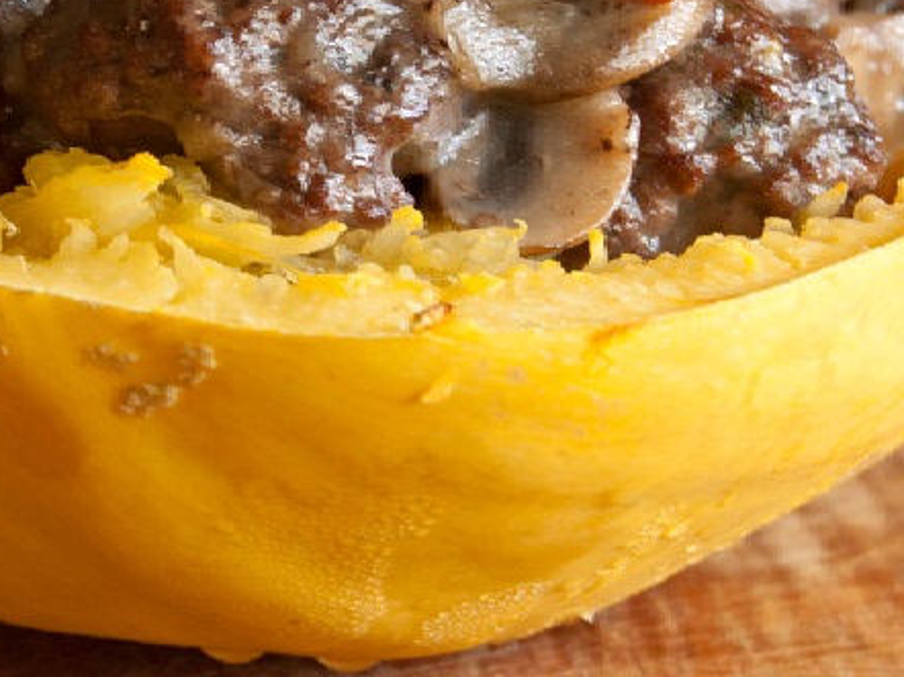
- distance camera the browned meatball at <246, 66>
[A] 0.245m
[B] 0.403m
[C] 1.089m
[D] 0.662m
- [A]
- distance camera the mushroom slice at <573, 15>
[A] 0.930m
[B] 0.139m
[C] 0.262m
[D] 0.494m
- [C]
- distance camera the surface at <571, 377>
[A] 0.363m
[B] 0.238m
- [B]
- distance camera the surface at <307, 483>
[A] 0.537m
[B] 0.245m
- [B]
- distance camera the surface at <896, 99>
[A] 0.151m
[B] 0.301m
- [B]
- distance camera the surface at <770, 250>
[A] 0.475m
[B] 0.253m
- [B]
